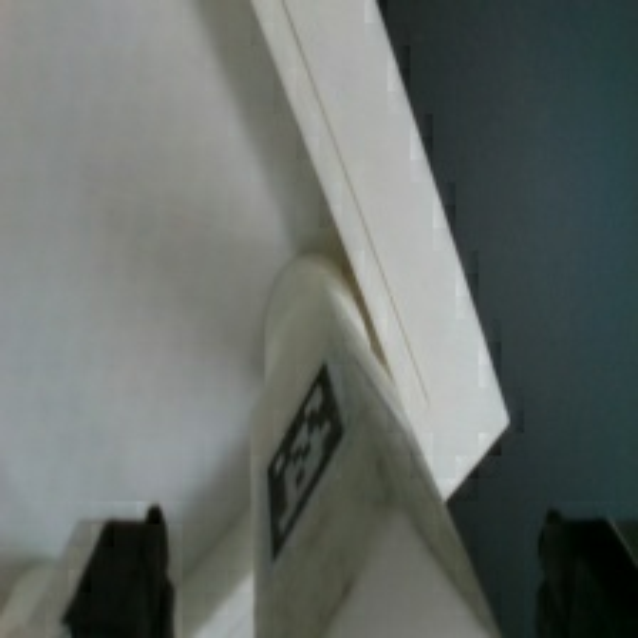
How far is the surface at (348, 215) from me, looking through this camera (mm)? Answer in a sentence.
From the lens, the surface at (348, 215) is about 131 millimetres away.

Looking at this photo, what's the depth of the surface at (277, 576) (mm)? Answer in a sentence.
Along the camera's viewing axis, the surface at (277, 576) is 85 millimetres out.

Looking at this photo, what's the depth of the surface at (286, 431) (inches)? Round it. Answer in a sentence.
The surface at (286, 431) appears at a camera distance of 4 inches.

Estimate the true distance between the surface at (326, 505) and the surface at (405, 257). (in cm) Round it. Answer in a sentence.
A string stretched from the surface at (326, 505) to the surface at (405, 257) would measure 7 centimetres.

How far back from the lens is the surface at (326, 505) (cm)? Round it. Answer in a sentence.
The estimated depth of the surface at (326, 505) from the camera is 8 centimetres.

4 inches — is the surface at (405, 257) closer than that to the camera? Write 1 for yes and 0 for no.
0

